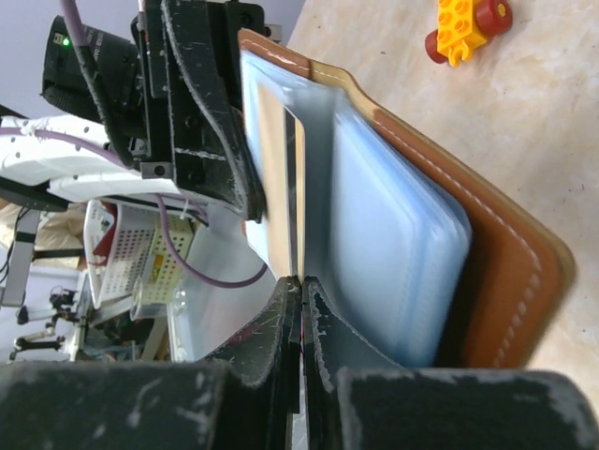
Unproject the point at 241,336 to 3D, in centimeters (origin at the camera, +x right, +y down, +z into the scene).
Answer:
(-1.3, 2.4, 8.9)

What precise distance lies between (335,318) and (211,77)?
0.494 feet

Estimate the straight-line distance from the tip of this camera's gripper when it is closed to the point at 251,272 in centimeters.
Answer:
46.7

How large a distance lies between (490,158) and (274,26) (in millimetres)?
493

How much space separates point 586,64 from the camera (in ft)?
0.793

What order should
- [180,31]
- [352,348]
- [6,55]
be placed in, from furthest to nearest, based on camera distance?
1. [6,55]
2. [180,31]
3. [352,348]

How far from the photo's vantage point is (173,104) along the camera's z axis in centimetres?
22.0

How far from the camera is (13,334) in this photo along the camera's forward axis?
3273 mm

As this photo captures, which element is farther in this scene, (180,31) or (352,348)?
(180,31)

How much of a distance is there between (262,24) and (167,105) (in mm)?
71

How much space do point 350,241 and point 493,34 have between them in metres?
0.258

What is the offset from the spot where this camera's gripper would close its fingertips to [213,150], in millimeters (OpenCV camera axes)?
(-46, -61, 67)

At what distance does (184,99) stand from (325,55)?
35.8cm

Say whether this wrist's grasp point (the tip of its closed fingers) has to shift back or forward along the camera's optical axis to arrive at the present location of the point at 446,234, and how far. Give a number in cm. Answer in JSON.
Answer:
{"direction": "back", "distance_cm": 6.9}

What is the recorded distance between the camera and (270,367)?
0.224 ft

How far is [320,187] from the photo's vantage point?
13.6 cm

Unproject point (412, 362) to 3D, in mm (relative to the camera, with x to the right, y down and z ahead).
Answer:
(28, 34, 101)

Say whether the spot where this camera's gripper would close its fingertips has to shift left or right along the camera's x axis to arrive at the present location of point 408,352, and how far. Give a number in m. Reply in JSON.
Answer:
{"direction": "right", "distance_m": 0.027}

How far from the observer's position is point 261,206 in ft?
0.570

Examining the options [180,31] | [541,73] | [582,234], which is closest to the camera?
[180,31]

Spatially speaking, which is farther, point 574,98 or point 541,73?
point 541,73

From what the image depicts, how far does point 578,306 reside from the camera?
8.77 inches

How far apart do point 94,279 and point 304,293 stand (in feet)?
2.971

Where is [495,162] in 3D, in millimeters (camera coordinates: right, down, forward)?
(141, -45, 285)

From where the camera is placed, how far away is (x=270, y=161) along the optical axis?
16.2cm

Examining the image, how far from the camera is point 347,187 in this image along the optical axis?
0.394 feet
